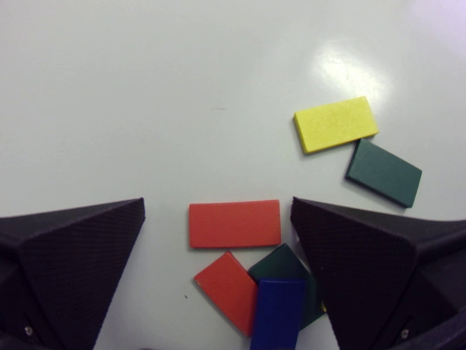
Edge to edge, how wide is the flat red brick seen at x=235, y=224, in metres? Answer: 0.021 metres
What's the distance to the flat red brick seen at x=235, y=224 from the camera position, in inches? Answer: 4.4 inches
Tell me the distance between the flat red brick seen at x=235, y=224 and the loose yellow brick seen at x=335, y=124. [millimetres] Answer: 68 millimetres
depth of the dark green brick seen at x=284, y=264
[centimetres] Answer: 10.4 centimetres
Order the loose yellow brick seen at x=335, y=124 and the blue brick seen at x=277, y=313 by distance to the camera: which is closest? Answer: the blue brick
